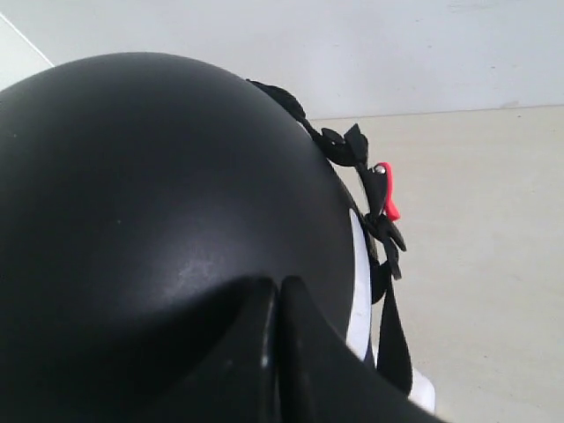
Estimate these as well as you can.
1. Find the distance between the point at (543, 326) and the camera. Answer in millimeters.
392
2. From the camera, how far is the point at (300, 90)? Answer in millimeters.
676
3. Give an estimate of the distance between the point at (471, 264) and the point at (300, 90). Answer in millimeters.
363
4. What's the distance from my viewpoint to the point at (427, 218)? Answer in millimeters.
514
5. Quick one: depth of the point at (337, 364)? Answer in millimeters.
76
